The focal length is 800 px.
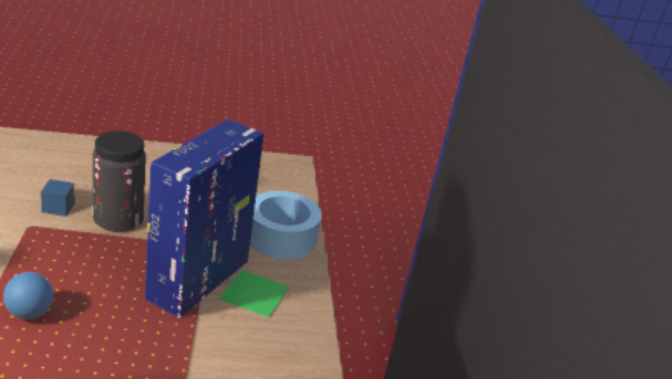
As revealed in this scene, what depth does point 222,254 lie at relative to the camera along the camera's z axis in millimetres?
1030

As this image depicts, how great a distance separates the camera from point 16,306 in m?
0.91

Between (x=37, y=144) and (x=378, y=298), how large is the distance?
1.37 metres

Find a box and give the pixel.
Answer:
(201, 214)

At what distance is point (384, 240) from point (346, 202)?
0.25 meters

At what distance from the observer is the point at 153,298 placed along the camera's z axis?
997mm

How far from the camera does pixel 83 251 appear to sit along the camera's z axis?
1071 millimetres

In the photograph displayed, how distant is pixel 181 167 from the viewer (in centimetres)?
90.4

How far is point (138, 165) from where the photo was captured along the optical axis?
3.545 feet

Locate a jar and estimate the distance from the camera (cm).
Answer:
[118,181], 107.4 cm

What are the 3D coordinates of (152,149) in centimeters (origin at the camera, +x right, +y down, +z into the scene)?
(-31.3, -6.9, 134.2)

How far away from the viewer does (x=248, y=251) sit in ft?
3.61

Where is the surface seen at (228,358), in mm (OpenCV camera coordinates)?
(-129, 203, 946)

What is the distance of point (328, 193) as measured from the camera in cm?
292.5
